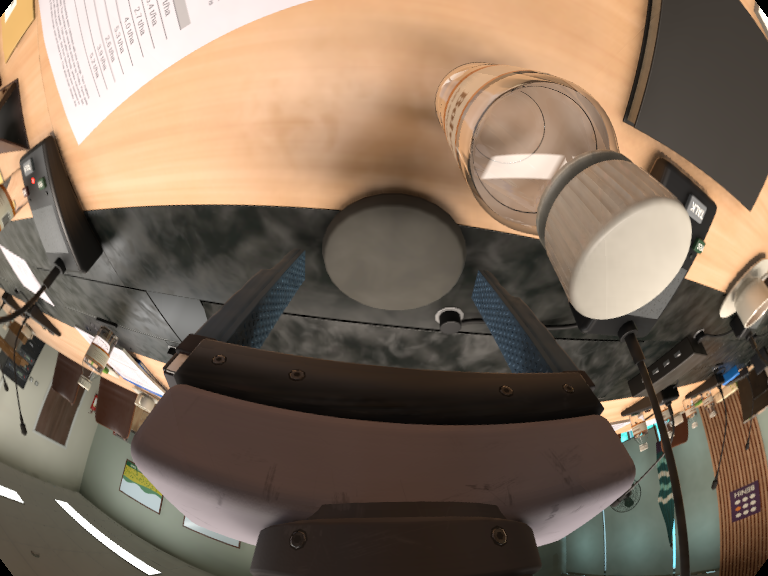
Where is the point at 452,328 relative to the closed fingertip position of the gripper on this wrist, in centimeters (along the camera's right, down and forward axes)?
(6.1, 5.0, 5.9)

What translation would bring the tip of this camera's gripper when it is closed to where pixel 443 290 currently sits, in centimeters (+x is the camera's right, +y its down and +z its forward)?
(4.2, 1.2, 1.6)

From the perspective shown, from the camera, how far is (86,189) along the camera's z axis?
6.70 inches

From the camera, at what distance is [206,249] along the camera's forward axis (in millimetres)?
231

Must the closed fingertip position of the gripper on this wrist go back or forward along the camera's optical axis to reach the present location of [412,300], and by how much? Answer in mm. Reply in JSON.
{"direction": "forward", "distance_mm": 27}

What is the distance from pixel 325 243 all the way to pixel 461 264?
0.328 feet

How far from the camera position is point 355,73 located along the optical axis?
0.128m

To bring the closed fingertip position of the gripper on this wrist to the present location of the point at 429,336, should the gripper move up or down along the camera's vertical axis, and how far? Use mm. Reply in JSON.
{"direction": "down", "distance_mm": 63}

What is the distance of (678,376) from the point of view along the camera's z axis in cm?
33.8

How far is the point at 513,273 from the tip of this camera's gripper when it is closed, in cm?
11.1

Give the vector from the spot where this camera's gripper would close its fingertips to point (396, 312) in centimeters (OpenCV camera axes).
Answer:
(0.7, 3.5, 7.2)

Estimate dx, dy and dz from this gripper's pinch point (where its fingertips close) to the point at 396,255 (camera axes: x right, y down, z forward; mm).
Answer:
(4, -13, -8)

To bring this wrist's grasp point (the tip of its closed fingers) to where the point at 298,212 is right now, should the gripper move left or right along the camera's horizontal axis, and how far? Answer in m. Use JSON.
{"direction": "left", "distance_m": 0.069}

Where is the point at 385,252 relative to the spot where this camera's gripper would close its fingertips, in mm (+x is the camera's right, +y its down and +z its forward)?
(-4, -15, -9)

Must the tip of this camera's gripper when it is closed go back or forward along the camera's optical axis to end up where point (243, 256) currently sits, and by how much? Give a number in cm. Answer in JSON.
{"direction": "forward", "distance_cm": 2.8}

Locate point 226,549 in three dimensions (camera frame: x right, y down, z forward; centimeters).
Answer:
(-262.0, 435.0, 272.5)

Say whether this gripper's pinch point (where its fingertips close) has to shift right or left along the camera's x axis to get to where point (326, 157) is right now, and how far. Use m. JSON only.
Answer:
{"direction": "left", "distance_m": 0.043}

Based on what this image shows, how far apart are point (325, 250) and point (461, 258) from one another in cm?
9.9

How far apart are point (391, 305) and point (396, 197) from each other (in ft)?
0.325

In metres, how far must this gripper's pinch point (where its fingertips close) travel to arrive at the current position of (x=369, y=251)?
0.024
